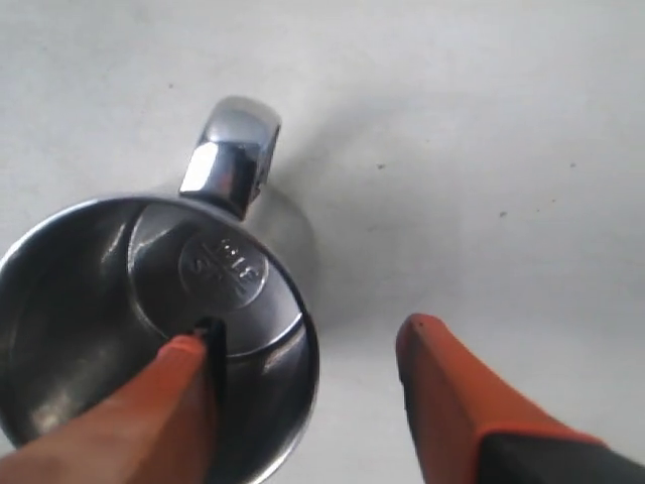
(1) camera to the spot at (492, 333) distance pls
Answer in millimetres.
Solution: It's 192 mm away.
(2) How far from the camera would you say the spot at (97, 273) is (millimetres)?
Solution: Estimated at 164 mm.
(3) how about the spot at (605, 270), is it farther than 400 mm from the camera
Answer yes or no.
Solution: no
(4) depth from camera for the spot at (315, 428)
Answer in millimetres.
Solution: Its depth is about 205 mm.
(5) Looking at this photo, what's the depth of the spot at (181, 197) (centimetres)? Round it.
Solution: The depth is 11 cm.
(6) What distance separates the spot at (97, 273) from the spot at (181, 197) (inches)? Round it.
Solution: About 3 in, straight-line.
